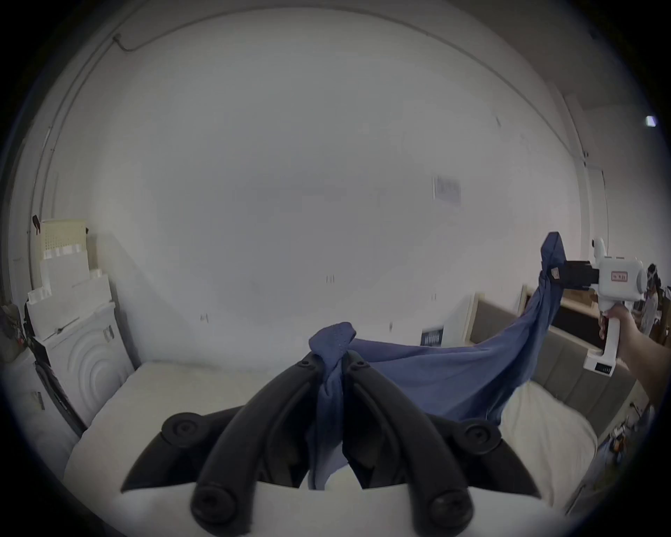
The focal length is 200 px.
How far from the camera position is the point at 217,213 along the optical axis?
2.590ft

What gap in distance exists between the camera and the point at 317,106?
2.552 feet

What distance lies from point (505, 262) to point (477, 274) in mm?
358

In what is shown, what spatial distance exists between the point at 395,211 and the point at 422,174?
27.4cm

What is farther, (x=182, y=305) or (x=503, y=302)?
(x=503, y=302)

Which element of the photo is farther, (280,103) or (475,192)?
(475,192)

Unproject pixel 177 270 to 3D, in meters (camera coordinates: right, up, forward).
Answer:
(-0.799, -0.004, 0.790)

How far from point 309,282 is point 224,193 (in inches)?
22.95

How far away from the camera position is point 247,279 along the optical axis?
85.9 cm

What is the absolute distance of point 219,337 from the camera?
0.87 metres

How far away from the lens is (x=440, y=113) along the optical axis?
866 mm

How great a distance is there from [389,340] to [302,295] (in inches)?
21.61

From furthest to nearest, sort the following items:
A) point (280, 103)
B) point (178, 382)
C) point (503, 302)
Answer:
point (503, 302) → point (280, 103) → point (178, 382)

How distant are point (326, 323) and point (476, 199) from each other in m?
1.19

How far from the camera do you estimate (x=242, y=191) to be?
79.5cm

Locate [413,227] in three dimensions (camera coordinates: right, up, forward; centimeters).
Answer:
(40.3, 21.7, 95.8)

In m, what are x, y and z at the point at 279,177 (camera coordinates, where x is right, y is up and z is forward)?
(-0.258, 0.415, 0.815)

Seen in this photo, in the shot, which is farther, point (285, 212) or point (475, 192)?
point (475, 192)

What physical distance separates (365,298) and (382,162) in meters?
0.69

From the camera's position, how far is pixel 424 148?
893 mm

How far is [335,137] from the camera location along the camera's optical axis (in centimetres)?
82.2

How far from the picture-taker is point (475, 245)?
1.05 metres

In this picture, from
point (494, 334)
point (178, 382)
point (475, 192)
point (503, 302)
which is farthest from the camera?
point (503, 302)
